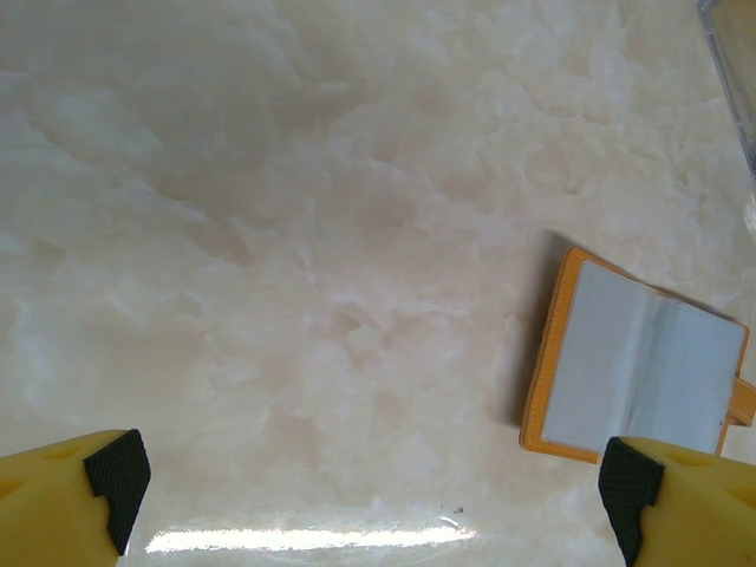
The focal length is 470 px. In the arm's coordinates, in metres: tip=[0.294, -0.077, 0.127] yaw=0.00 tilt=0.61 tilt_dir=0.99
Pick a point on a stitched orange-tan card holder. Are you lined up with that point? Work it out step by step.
Stitched orange-tan card holder: pixel (741, 410)
Where the gripper would land if it went straight down: (278, 378)
Offset right in the picture ≈ 0.272 m
Offset up in the picture ≈ -0.030 m
Picture right, in the arm's axes = (cos(yaw), sin(yaw)) = (cos(0.00), sin(0.00)) = (1.000, 0.000)
Picture up, in the arm's axes = (-sin(yaw), cos(yaw)) = (0.000, 1.000)
Move = offset right × picture right + offset up × picture up = 0.272 × (1.000, 0.000) + (-0.030) × (0.000, 1.000) = (0.272, -0.030) m
Target = tip + move = (0.294, -0.077) + (0.272, -0.030) = (0.566, -0.107) m
Length of the move = √(0.272² + (-0.030)²) = 0.274 m
Lined up (within 0.02 m)? 0.274 ≥ 0.02, so no
